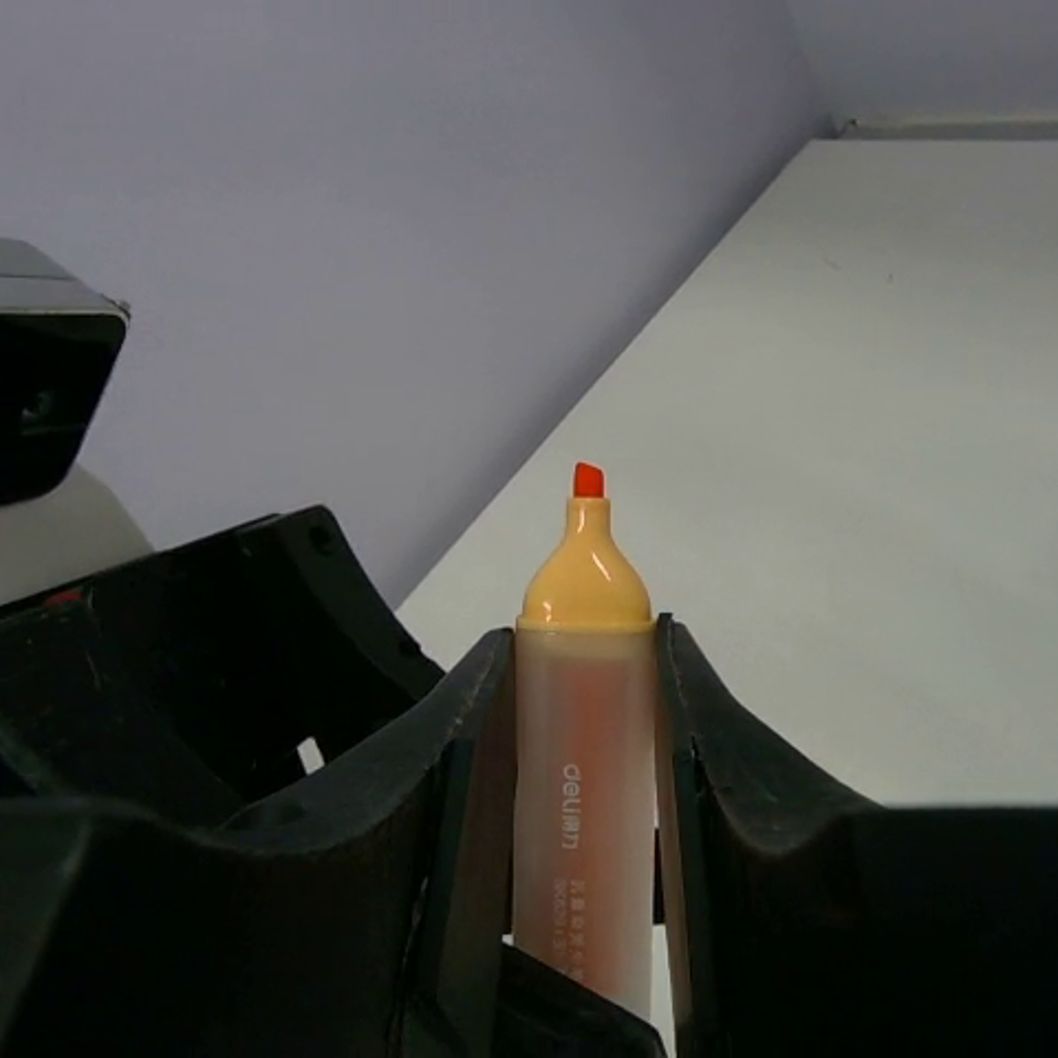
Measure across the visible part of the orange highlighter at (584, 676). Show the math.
Real span ≈ 8.5 cm
Edges: (584, 463), (584, 984)
Span in the image = 984 − 463 = 521 px
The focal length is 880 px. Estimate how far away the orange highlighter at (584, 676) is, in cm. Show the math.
Distance = focal length × real span / span in the image = 880 × 8.5 / 521 = 14.4 cm
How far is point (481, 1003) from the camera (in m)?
0.097
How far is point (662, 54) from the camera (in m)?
0.650
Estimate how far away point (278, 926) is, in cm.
4.8
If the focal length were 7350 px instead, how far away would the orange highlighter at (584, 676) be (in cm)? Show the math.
Distance = focal length × real span / span in the image = 7350 × 8.5 / 521 = 119.9 cm
